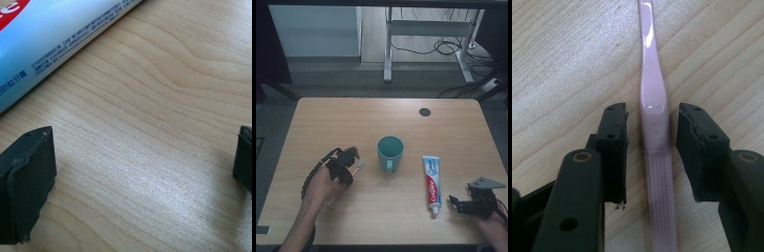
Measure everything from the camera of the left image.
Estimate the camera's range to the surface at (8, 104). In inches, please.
4.3 inches

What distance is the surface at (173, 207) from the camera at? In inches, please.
3.8 inches

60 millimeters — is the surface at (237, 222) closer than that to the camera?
no

